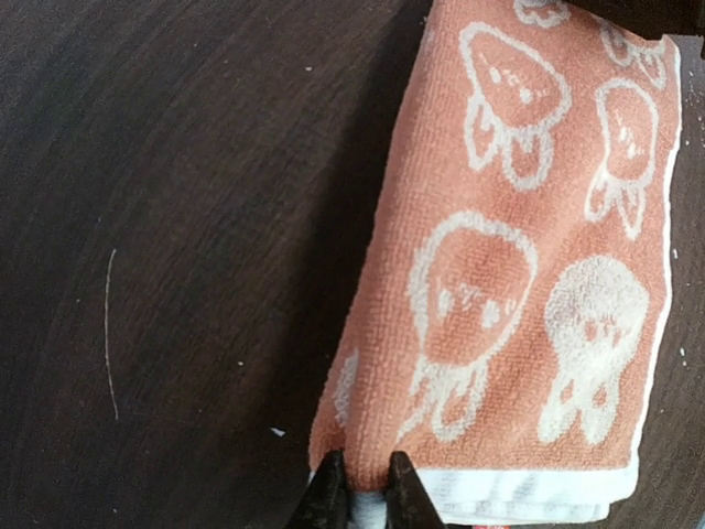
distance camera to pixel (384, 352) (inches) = 3
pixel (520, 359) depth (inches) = 4
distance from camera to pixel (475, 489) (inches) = 4
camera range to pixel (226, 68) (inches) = 4
